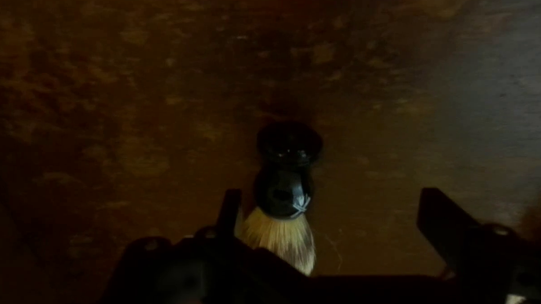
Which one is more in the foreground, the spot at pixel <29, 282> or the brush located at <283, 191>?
brush located at <283, 191>

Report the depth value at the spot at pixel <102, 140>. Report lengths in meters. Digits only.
0.211

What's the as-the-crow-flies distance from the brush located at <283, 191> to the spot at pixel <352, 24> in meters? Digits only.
0.093

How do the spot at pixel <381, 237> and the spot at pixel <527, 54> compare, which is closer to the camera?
spot at pixel <527, 54>

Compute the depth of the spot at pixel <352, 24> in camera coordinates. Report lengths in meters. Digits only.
0.163

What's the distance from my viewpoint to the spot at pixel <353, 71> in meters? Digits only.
0.176

